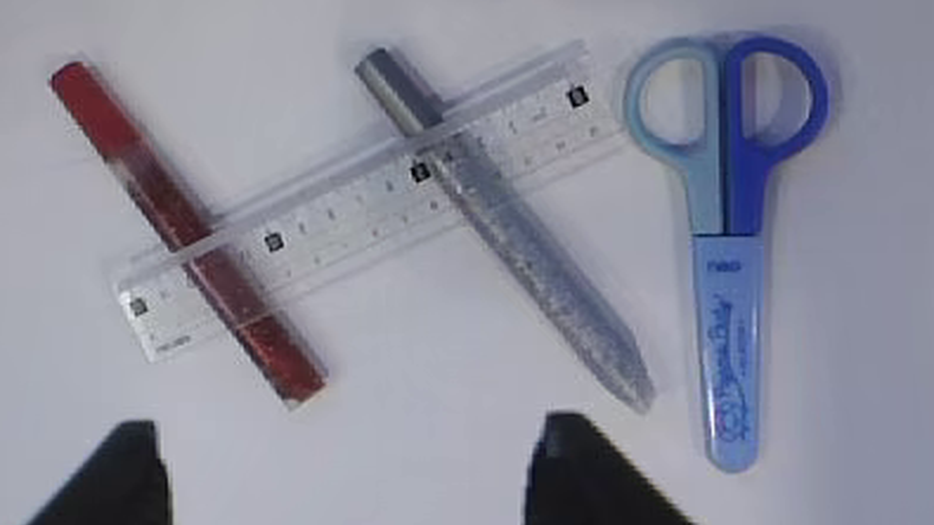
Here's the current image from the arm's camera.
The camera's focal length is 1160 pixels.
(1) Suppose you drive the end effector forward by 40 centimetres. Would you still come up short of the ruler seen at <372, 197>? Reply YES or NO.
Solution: NO.
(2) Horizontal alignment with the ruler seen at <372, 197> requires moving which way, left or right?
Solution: Right.
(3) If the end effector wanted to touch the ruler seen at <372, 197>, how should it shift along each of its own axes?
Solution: Right 1.3 centimetres; down 6.6 centimetres; forward 21.3 centimetres.
